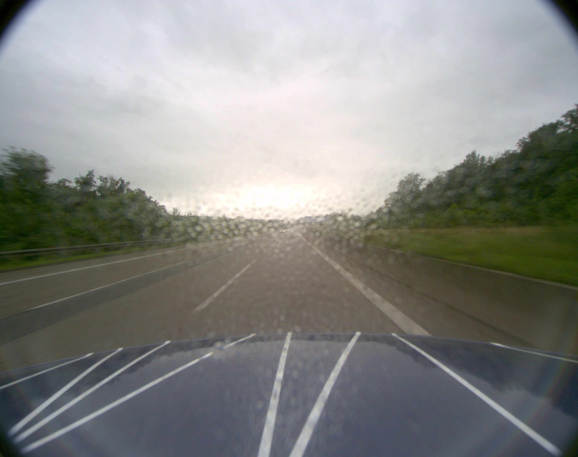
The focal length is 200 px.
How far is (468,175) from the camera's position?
4972 centimetres

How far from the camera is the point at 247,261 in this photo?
10.6m

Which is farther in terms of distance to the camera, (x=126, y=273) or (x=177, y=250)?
(x=177, y=250)

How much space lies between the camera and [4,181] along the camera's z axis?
11.9 m

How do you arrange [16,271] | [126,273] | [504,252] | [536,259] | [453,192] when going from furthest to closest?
[453,192] → [16,271] → [126,273] → [504,252] → [536,259]

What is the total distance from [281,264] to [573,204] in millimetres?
35576

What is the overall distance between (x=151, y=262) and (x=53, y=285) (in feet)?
14.9

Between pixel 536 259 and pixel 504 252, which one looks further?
pixel 504 252

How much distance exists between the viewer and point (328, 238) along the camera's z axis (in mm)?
17057

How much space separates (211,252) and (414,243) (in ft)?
43.0

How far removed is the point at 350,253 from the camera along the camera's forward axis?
1026 centimetres

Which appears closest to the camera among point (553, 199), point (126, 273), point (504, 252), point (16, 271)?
point (504, 252)

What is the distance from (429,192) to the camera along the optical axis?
60.5m

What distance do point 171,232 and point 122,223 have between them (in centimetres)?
533

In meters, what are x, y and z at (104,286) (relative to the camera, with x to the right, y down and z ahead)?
(-5.95, 1.77, 6.50)

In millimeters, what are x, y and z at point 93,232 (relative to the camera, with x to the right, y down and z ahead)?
(-17140, 169, 17696)

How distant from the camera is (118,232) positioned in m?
18.9

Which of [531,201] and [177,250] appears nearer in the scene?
[177,250]

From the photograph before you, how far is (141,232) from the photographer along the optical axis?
847 inches

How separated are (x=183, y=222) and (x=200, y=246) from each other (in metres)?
19.1

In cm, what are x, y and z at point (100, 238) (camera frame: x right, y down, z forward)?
(-1647, 67, 1762)

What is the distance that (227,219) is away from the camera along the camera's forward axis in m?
61.3

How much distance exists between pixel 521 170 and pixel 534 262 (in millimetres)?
52113
